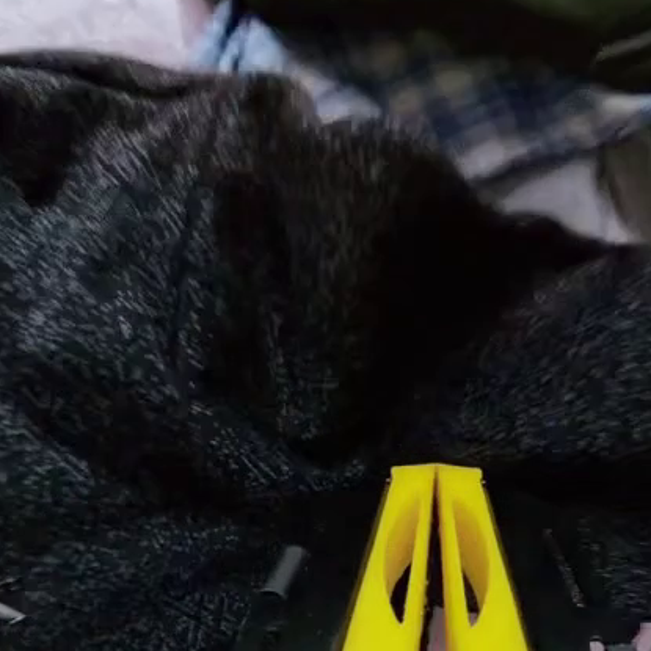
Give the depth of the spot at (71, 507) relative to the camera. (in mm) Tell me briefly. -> The depth of the spot at (71, 507) is 124 mm.
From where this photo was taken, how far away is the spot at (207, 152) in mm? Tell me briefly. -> The spot at (207, 152) is at a depth of 150 mm.
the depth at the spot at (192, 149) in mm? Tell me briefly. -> The scene depth at the spot at (192, 149) is 149 mm.
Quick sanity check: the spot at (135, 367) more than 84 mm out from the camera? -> Yep
